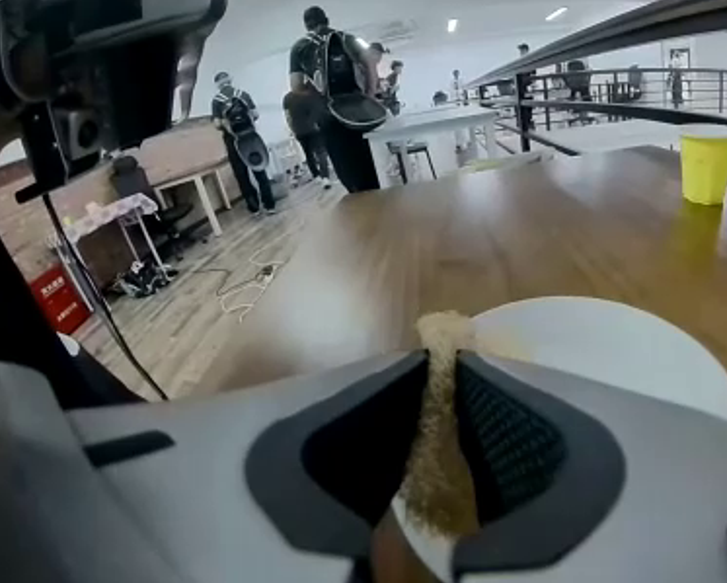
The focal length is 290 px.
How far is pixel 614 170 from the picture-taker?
283 mm

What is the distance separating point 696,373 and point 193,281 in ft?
8.470

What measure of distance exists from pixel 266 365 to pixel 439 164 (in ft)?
10.825

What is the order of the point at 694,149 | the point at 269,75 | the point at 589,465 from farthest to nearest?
the point at 269,75 → the point at 694,149 → the point at 589,465

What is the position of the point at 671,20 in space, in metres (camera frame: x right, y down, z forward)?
(0.519, -0.447, 0.174)

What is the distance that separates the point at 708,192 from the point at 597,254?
166 millimetres

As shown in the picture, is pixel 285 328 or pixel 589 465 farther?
pixel 285 328

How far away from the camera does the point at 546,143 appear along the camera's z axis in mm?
1043

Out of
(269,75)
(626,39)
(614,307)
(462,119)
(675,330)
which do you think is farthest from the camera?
(269,75)

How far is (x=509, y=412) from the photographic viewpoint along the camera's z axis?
7.8 centimetres

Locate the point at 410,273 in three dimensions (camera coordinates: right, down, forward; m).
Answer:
(0.038, -0.014, 0.240)

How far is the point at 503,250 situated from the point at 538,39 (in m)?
4.880

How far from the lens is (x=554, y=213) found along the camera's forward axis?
0.806 feet

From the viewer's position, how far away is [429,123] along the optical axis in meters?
1.545

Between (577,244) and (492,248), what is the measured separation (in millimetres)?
73

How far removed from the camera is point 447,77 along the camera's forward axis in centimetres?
351.5

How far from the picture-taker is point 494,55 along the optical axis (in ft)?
10.141

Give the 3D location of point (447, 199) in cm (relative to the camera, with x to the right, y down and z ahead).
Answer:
(10.7, -11.8, 35.7)

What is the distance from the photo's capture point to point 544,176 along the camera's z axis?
1.103ft

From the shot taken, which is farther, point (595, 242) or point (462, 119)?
point (462, 119)

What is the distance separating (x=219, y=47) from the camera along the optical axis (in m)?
3.576

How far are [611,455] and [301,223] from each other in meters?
2.895

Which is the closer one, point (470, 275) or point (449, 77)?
point (470, 275)
